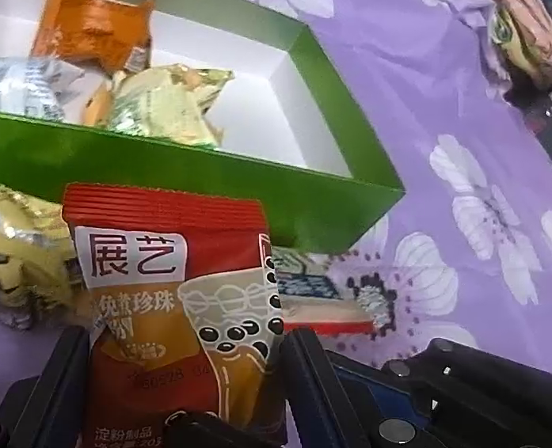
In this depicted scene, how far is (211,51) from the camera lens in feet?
1.304

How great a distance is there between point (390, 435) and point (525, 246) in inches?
23.10

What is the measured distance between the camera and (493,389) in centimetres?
13.7

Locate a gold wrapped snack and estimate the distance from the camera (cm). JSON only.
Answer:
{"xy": [6, 257], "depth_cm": 15.9}

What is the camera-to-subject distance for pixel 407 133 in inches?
21.09

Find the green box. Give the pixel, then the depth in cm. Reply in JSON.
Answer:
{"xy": [117, 162], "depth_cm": 20.9}

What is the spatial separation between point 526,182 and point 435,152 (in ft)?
1.081

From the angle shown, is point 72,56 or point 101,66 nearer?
point 72,56

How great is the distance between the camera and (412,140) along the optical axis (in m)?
0.533

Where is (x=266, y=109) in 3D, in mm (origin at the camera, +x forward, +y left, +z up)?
(411, 7, 98)

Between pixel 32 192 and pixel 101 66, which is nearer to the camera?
pixel 32 192

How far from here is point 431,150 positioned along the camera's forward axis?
0.543 metres

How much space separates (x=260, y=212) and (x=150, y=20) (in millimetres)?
276

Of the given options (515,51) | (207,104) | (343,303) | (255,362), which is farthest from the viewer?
(515,51)

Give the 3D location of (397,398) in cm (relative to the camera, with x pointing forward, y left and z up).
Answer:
(12.7, -3.5, -4.8)

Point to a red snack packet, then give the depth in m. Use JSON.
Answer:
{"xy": [173, 273], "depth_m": 0.123}

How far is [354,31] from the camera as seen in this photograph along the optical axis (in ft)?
2.068

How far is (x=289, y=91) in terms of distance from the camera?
1.359ft

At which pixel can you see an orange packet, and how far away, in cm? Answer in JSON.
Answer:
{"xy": [93, 28], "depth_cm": 28.6}

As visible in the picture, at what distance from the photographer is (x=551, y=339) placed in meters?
0.474
